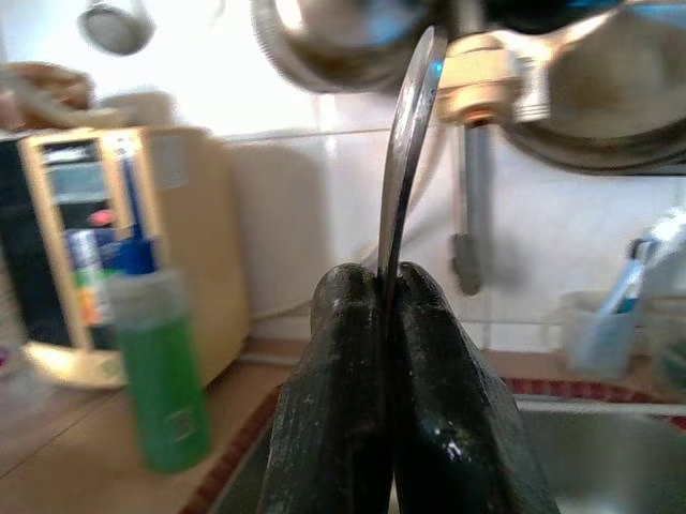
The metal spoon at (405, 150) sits 6.9cm from the camera.
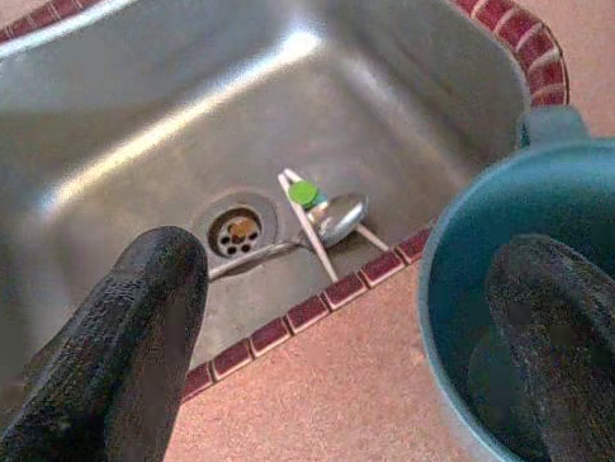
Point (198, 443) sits 21.0cm from the camera.
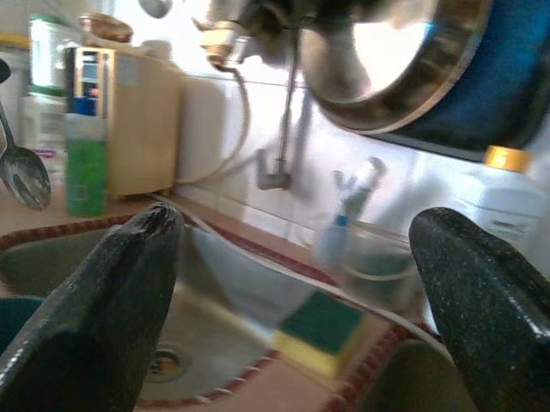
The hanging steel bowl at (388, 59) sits 41.0cm from the camera.
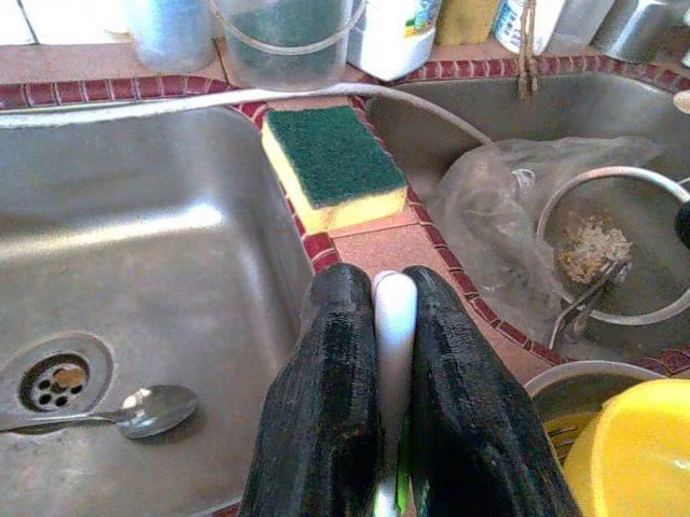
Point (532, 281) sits 44.9cm from the camera.
